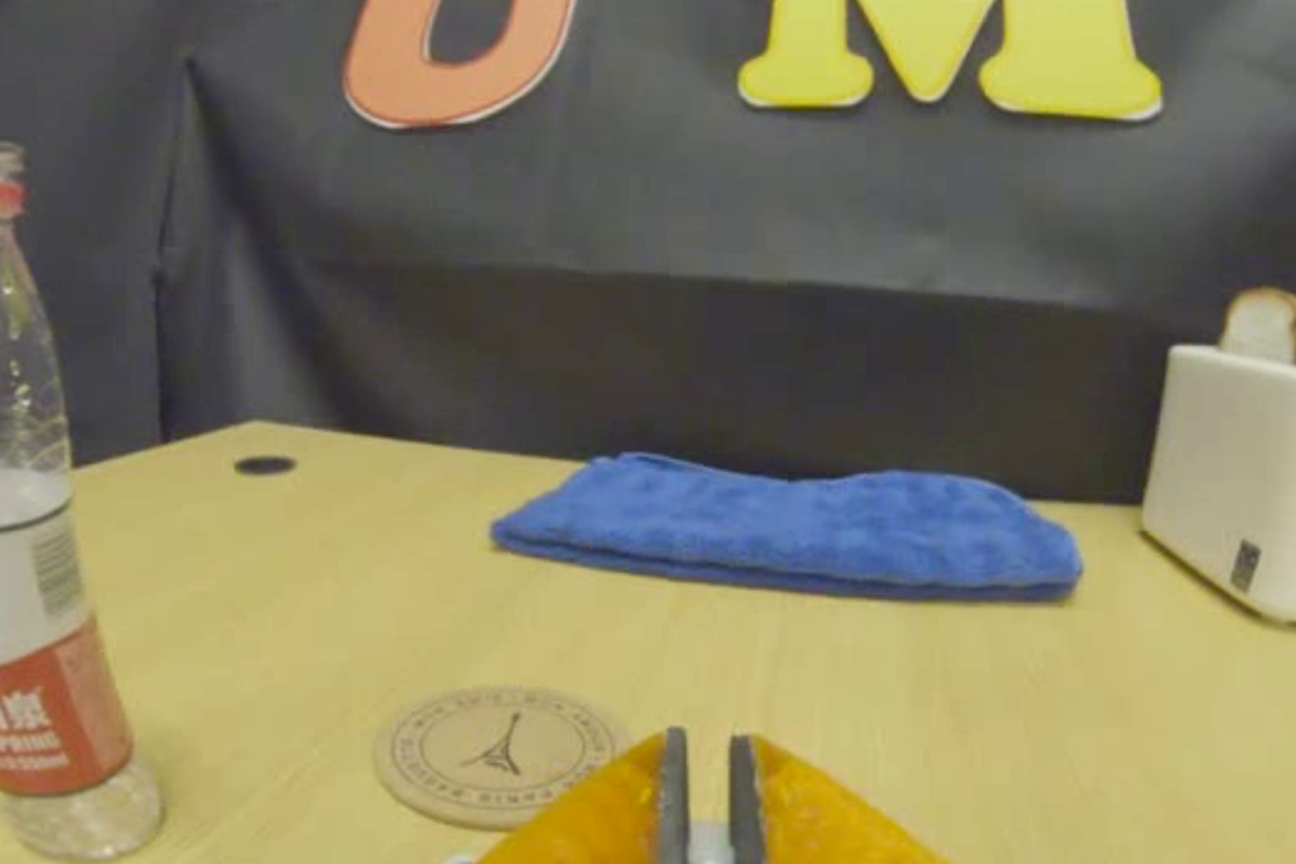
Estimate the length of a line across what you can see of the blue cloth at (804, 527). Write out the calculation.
Actual size ≈ 34.9 cm
Edges: (520, 509), (1075, 545)
Size in the image = √((1075 − 520)² + (545 − 509)²) = 556 px
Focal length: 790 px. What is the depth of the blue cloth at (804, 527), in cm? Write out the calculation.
Distance from the camera = focal length × actual size / size in the image = 790 × 34.9 / 556 = 49.6 cm
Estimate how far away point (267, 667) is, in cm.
28.7
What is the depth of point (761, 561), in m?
0.444
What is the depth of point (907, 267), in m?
0.607
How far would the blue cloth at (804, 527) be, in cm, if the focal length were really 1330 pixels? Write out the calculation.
Distance from the camera = focal length × actual size / size in the image = 1330 × 34.9 / 556 = 83.5 cm
